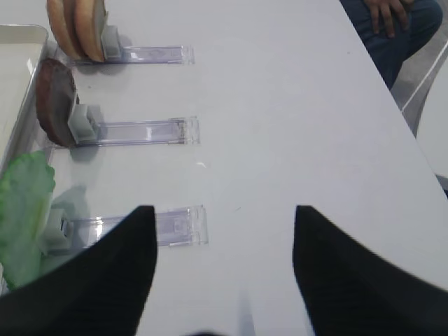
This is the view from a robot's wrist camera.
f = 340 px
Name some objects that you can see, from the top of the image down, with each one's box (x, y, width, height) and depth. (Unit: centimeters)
toy bread slice: [46, 0, 40, 59], 40.7 cm
toy bread slice: [75, 0, 31, 62], 40.9 cm
white tray: [0, 25, 48, 151], 49.3 cm
clear plastic rail: [56, 46, 139, 20], 50.2 cm
toy bread slice: [36, 59, 41, 89], 33.5 cm
clear plastic rail: [77, 117, 123, 30], 41.8 cm
green toy lettuce: [0, 151, 55, 139], 27.1 cm
clear plastic rail: [48, 206, 161, 50], 34.3 cm

